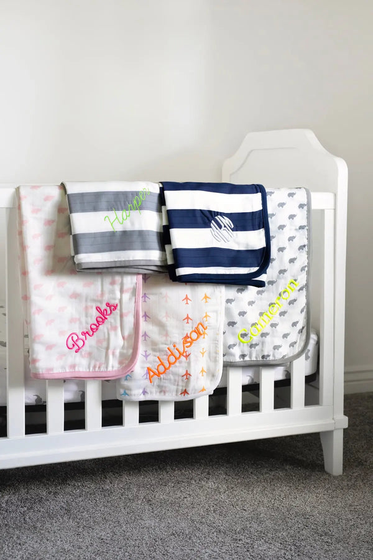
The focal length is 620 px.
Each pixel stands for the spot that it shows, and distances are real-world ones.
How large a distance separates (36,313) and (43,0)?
1.15m

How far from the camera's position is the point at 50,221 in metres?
1.22

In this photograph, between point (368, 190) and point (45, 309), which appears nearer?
point (45, 309)

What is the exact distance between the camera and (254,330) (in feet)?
4.61

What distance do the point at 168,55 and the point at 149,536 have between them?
149 cm

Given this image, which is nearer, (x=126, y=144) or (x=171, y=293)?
(x=171, y=293)

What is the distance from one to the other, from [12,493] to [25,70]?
1.24 metres

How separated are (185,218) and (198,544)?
64 cm

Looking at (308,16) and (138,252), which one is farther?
(308,16)

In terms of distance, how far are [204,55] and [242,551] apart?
5.11ft

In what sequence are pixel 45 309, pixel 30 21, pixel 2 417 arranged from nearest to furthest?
pixel 45 309, pixel 2 417, pixel 30 21

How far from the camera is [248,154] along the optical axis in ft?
6.43

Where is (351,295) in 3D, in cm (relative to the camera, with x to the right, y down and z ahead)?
(60, 6, 225)

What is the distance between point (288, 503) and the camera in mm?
1352

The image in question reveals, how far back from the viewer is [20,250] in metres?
1.23

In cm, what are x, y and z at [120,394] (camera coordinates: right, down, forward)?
(-14, 24, 131)

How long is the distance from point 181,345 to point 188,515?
0.35 meters

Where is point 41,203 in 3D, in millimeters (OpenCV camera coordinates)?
(-285, -151, 1209)

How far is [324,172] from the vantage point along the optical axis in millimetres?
1542

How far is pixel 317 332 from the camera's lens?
5.31 feet

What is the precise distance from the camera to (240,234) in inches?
52.2

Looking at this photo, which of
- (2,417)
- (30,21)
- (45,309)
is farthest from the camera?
(30,21)

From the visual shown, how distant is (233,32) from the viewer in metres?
2.07
